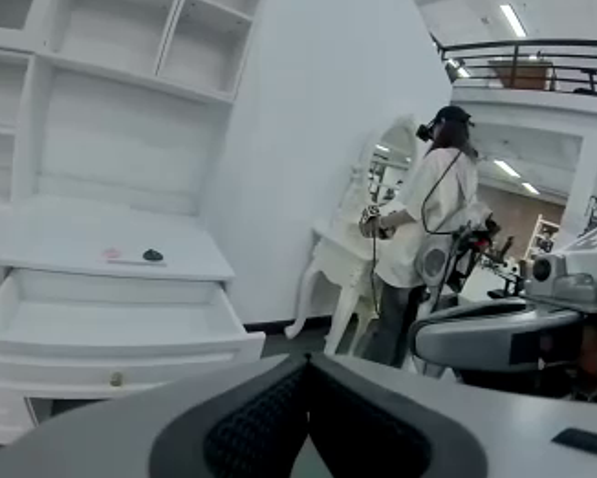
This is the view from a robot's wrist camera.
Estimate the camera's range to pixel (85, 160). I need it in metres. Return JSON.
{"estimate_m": 0.937}
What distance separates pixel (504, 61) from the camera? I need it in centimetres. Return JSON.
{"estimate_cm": 316.3}
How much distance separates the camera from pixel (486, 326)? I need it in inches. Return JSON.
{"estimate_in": 5.7}
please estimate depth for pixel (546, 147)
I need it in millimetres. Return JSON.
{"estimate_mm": 3577}
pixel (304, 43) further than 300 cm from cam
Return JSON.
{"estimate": false}
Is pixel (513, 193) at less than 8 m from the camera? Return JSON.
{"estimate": true}
